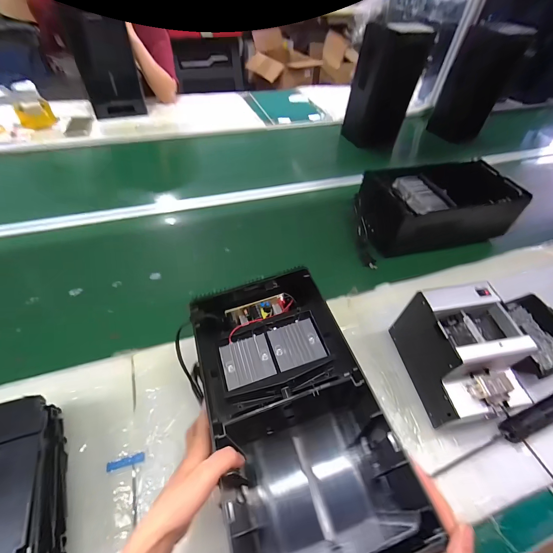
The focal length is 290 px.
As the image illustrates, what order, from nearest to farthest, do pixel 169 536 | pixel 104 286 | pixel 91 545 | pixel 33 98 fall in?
pixel 169 536 → pixel 91 545 → pixel 104 286 → pixel 33 98

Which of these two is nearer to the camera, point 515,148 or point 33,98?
point 33,98

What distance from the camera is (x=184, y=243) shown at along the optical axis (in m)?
0.74

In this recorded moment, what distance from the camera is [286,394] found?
0.37 m

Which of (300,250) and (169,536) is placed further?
(300,250)

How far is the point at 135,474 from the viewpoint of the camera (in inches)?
16.06

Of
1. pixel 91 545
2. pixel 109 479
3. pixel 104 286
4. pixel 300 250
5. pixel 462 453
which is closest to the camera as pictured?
pixel 91 545

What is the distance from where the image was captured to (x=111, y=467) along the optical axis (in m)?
0.41

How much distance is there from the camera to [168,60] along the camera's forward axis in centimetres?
127.9

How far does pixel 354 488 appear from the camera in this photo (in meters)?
0.39

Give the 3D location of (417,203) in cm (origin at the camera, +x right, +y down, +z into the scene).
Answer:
(34.1, -17.6, 70.8)

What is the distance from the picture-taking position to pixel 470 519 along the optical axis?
40.5 centimetres

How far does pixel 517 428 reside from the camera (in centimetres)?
46.9

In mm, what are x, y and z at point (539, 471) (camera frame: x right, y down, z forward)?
(396, 293, 440)

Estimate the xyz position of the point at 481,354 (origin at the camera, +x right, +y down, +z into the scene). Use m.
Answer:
(0.303, 0.115, 0.433)

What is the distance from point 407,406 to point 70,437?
0.53 metres

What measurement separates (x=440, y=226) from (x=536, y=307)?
0.805ft

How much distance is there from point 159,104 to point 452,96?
1.26 metres

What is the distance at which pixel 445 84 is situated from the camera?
126.1 cm

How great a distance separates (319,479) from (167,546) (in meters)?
0.21

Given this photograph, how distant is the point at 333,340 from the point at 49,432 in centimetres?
39.2

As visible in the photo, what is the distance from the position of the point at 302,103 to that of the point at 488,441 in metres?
1.49

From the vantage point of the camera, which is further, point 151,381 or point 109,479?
point 151,381
